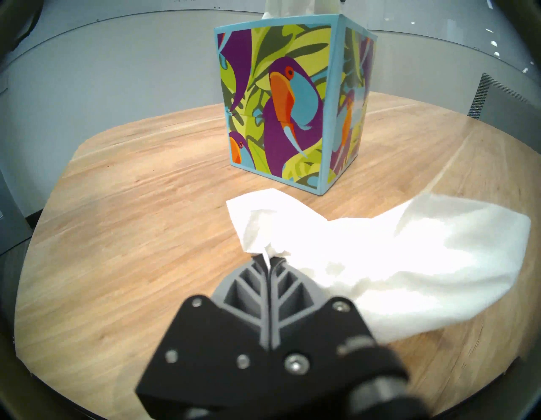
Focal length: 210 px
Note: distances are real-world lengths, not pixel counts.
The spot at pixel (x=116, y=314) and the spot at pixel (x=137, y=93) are 1728 mm apart.
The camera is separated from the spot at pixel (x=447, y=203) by 139 mm.
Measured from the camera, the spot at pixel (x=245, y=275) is 99 mm away.
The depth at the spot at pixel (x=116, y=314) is 95 mm.
